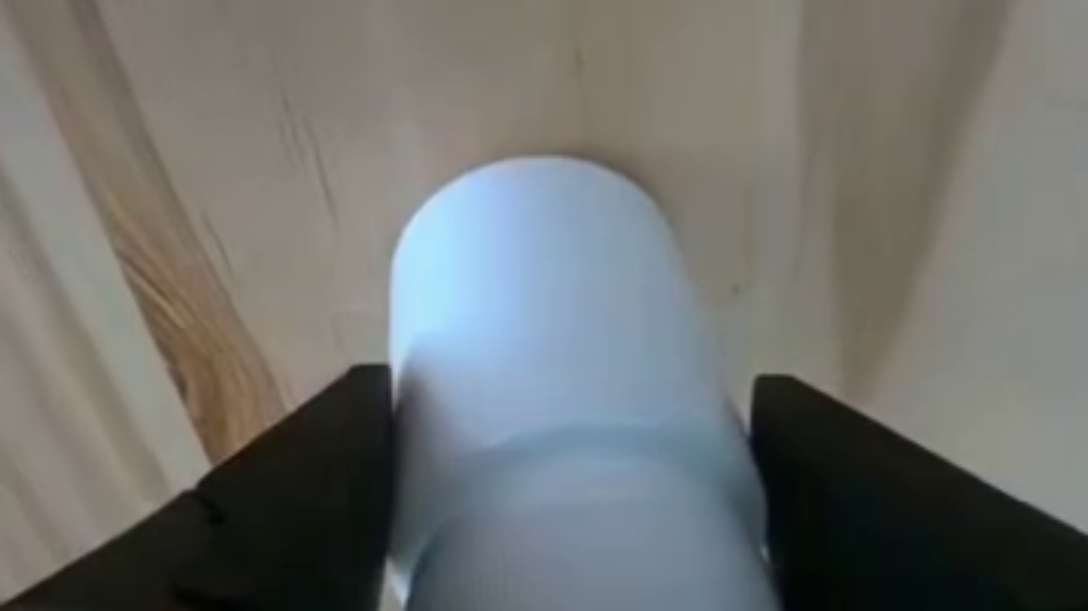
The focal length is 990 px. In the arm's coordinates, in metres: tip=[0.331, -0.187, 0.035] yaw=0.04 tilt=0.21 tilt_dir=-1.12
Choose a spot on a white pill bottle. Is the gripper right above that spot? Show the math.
White pill bottle: at (554, 351)
Where the gripper would land: (590, 426)
Error right in the picture ≈ -0.005 m
Error up in the picture ≈ 0.012 m
Picture right, in the arm's axes = (cos(yaw), sin(yaw)) = (cos(0.04), sin(0.04)) = (0.999, 0.040)
Picture up, in the arm's axes = (-sin(yaw), cos(yaw)) = (-0.040, 0.999)
Move = error right × picture right + error up × picture up = -0.005 × (0.999, 0.040) + 0.012 × (-0.040, 0.999) = (-0.005, 0.012) m
Goal = tip + move = (0.331, -0.187) + (-0.005, 0.012) = (0.326, -0.175) m
Length of the move = √((-0.005)² + 0.012²) = 0.013 m
Lined up (within 0.02 m)? 0.013 < 0.02, so yes
